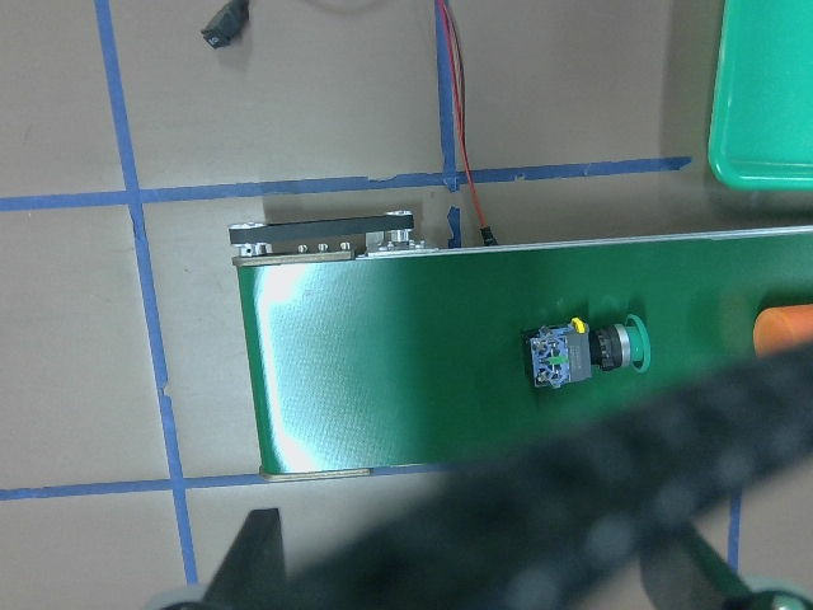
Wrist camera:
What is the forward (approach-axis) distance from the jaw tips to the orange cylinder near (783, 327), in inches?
9.4 inches.

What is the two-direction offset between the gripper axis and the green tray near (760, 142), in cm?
Right by 25.7 centimetres and up by 15.2 centimetres.

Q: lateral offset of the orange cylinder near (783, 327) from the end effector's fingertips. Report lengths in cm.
Right by 24.0 centimetres.

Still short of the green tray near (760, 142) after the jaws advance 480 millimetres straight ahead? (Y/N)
N.

